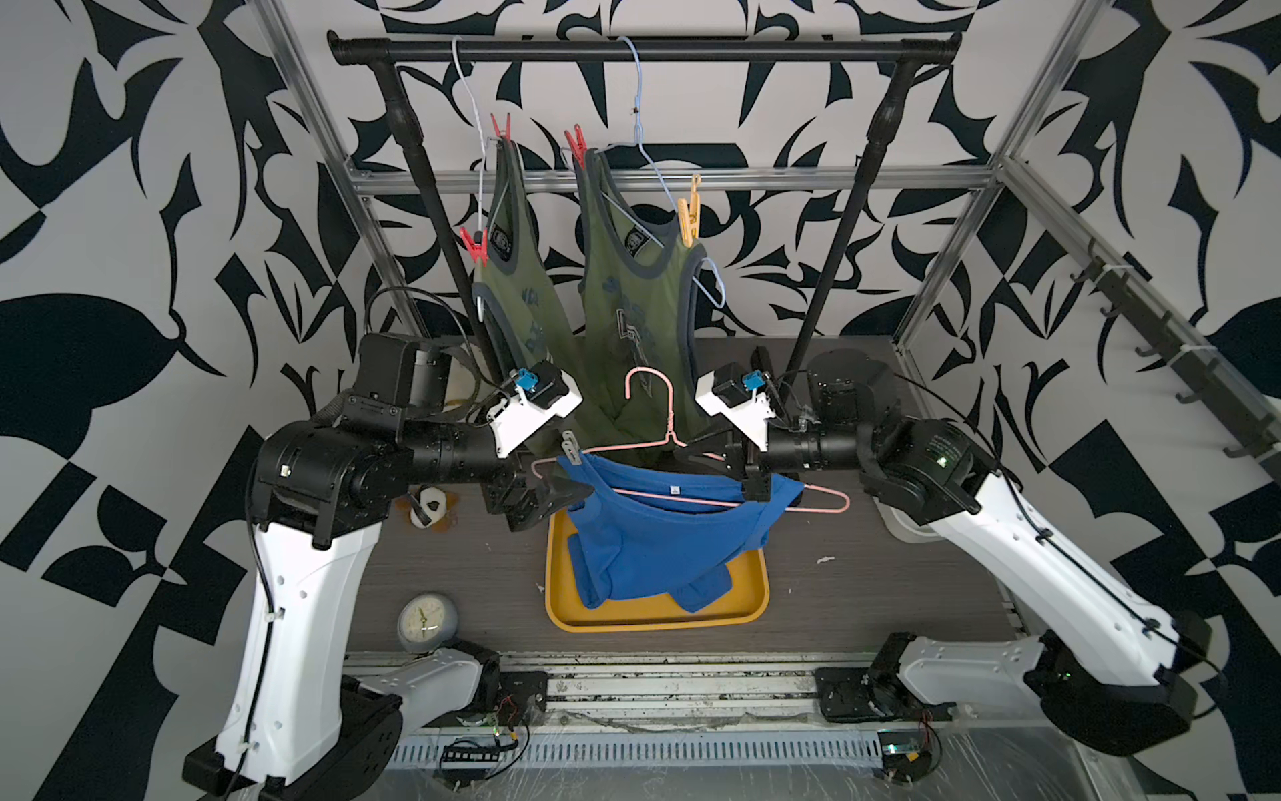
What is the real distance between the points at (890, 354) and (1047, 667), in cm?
84.6
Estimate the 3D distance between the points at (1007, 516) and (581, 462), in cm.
43.3
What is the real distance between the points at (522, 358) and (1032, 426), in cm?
86.3
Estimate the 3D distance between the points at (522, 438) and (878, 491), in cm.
32.0
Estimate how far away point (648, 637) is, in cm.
81.4
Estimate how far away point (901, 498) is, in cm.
43.3
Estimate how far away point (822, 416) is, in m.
0.471
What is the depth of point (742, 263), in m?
1.108
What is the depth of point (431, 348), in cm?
40.9
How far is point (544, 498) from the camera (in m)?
0.455
